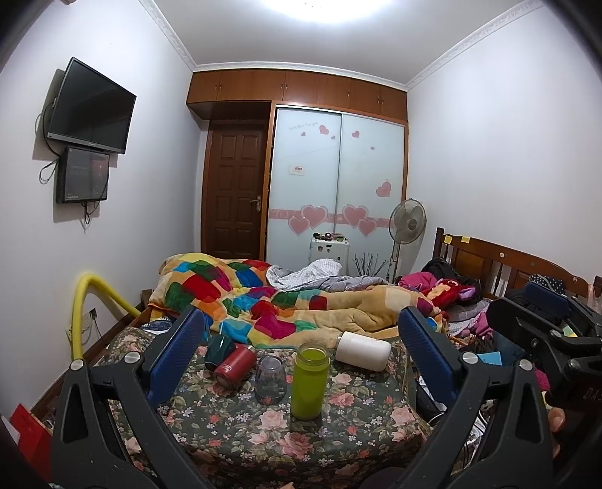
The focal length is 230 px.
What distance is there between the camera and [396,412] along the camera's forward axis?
0.38 m

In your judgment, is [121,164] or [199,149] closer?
[121,164]

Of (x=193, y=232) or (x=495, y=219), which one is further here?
(x=193, y=232)

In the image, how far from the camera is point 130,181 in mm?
1383

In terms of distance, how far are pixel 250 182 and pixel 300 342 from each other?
251.3cm

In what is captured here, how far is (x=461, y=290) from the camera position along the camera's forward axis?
1081 mm

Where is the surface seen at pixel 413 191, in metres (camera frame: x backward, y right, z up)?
(-2.268, 1.215, 0.569)

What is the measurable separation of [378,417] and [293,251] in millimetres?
2163

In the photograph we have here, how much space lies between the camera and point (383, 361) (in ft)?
1.63

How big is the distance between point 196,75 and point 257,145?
1.27 m

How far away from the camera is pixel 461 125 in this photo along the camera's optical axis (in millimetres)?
1362

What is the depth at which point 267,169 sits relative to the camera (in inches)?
90.64

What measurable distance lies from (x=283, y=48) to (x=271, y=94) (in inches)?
21.92

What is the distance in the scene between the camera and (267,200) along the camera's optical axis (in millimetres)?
2353

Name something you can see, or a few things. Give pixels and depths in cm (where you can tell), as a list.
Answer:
- smaller dark screen (82, 175)
- black flat television (90, 107)
- wooden bed (486, 260): 114.6 cm

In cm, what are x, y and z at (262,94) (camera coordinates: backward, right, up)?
(-211.5, -41.4, 162.8)

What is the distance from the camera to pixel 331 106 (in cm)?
218.5

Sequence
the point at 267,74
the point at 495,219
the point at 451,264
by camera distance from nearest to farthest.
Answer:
the point at 495,219 < the point at 451,264 < the point at 267,74
